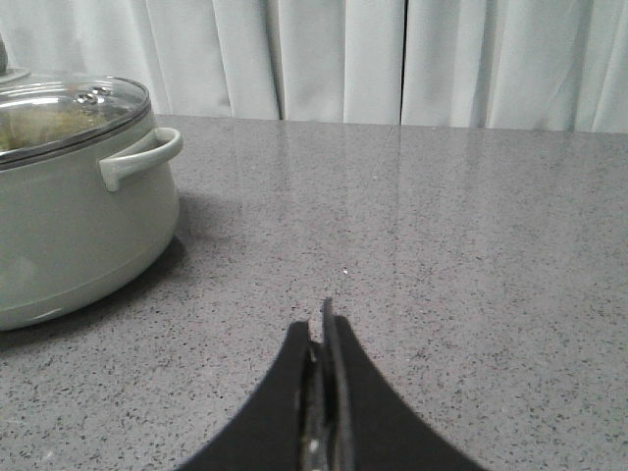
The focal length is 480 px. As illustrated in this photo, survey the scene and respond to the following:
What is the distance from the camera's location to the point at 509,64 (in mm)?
669

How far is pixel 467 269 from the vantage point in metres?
0.414

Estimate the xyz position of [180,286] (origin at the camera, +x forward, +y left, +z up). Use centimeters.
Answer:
(41.1, 11.1, -5.3)

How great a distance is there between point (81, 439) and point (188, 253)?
0.197 meters

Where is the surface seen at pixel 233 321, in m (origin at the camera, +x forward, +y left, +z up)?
(0.369, 0.060, -0.074)

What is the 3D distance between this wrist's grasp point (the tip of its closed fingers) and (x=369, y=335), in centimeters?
24.1

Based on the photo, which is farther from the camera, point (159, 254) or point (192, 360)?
point (159, 254)

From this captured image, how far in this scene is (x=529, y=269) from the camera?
41.1 centimetres

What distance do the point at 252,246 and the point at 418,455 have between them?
15.90 inches

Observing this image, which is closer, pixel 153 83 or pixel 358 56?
pixel 358 56

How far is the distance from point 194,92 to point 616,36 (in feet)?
2.041

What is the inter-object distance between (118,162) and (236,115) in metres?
0.504

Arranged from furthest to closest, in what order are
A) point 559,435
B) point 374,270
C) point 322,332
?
point 374,270 > point 559,435 > point 322,332

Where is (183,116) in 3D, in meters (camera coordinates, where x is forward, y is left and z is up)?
(0.844, 0.223, 0.188)

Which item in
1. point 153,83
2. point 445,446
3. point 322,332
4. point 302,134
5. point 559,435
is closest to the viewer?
point 445,446

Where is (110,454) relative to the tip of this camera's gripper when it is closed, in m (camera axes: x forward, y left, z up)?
(0.159, 0.117, -0.099)

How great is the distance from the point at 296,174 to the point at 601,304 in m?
0.359

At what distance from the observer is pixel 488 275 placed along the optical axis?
1.329 feet

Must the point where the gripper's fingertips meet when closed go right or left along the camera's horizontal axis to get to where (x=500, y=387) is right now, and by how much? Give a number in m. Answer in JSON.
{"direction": "right", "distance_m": 0.115}

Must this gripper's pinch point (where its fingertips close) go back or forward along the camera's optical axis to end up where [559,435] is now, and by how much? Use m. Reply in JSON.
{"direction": "forward", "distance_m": 0.157}

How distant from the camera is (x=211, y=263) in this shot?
0.439 m

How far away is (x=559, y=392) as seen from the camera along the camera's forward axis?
0.299 m

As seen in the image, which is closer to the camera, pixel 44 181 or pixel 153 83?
pixel 44 181

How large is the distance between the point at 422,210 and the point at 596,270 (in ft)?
0.549

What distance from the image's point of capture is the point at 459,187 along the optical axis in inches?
21.77

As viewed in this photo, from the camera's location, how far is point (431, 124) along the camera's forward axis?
74.4cm

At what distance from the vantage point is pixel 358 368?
0.290ft
